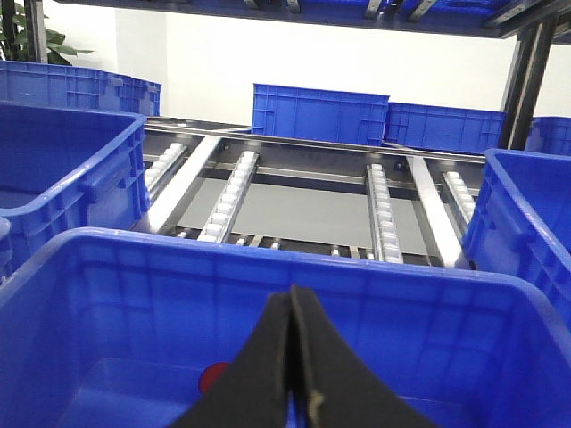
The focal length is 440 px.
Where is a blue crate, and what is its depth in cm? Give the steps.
Location: (334, 116)
Endpoints: (253, 109), (384, 121)
Size in pixels = √((384 - 253)² + (121 - 109)²) = 132 px
Real size ≈ 37.6 cm
Depth = focal length · real size / size in pixels = 440 · 37.6 / 132 = 125.3 cm
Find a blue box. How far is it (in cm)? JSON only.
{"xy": [80, 169], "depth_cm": 50.0}
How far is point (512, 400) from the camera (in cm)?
36.5
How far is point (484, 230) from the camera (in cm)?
59.7
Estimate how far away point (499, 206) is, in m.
0.540
